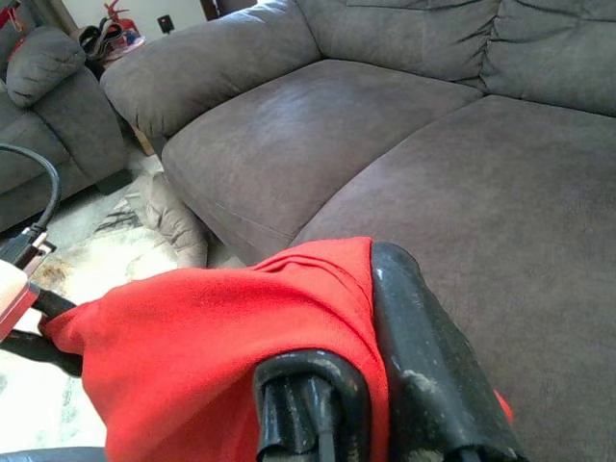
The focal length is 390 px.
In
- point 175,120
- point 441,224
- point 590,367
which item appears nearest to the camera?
point 590,367

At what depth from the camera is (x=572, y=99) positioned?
60.6 cm

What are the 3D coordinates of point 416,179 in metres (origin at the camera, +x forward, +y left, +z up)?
(0.551, -0.157, 0.068)

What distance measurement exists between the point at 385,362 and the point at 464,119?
0.68 meters

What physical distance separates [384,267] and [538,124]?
2.079 ft

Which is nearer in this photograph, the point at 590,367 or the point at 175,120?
the point at 590,367

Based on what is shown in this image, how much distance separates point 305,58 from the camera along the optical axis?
102.7 cm

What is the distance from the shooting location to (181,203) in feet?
3.62

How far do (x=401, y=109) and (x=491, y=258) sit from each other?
396mm

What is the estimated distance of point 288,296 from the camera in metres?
0.07

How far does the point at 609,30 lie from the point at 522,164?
25.2 centimetres

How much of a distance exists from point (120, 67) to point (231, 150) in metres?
0.38

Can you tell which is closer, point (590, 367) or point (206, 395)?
point (206, 395)

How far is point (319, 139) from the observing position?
69.2 cm

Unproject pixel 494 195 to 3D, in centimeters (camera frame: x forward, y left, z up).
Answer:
(48.1, -23.4, 3.9)

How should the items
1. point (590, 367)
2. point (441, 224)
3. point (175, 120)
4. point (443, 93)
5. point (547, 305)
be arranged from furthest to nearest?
point (175, 120), point (443, 93), point (441, 224), point (547, 305), point (590, 367)

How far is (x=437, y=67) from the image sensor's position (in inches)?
31.44

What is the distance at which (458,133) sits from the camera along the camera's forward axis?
614 millimetres

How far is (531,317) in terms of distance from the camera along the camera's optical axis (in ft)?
1.19

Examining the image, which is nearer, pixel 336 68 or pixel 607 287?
pixel 607 287

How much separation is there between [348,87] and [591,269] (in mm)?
591

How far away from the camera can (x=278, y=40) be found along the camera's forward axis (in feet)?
3.27

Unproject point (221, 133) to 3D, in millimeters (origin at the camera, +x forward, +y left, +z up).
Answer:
(822, 177, 198)
